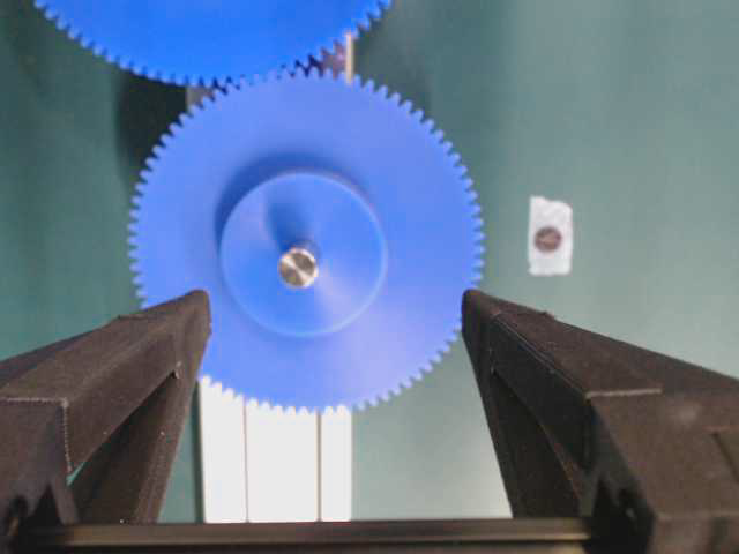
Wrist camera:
Query: Tell me whether the spot at pixel <319, 311> is closer to the camera than the spot at pixel <184, 343>. Yes or no?
Result: No
Query: Can you tell how far the spot at pixel <659, 381> is from the camera (millimeters)? Number only.
Result: 99
Query: How far back from the lens is the shaft at <297, 266> (millimeters)? Number only.
Result: 236
Query: how far away is the spot at pixel <172, 339> from the camera in this shot
Answer in millimeters. Number only.
Result: 141
Query: Distance to the spot at pixel <650, 347> exceeds distance to the spot at pixel <251, 320> by how much (millimeters)? Number only.
Result: 58
Query: How much distance separates the camera from the spot at pixel <326, 53> (millimeters)? Number only.
Result: 267
Query: Could you work out the distance between the spot at pixel <184, 343> and the spot at pixel <659, 381> (millimeters)? Number only.
Result: 90
